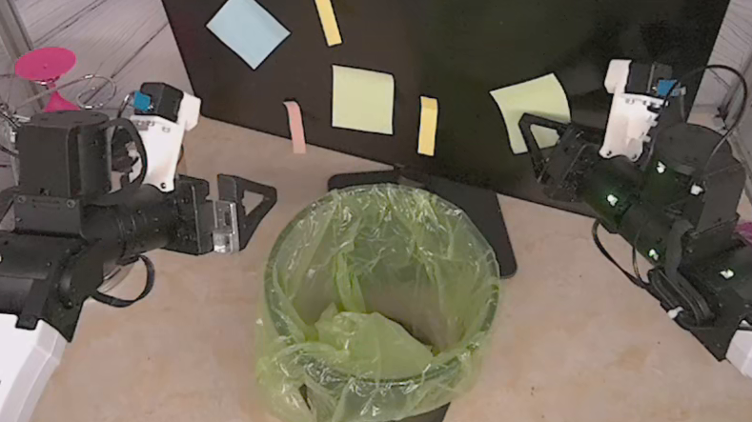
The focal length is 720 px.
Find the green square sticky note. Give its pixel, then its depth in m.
(362, 99), 0.829 m
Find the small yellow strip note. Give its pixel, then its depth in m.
(429, 106), 0.822 m
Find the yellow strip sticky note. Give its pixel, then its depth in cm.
(331, 30), 77.2 cm
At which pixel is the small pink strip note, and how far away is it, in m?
(297, 131), 0.931 m
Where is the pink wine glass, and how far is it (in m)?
(50, 63), 0.911 m
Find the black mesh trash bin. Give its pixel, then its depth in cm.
(377, 298), 88.4 cm
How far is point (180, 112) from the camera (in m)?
0.630
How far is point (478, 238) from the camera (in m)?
0.746
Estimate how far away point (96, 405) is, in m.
0.908
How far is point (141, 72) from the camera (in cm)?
120.0
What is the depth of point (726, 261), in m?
0.563
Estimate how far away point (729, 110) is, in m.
1.242
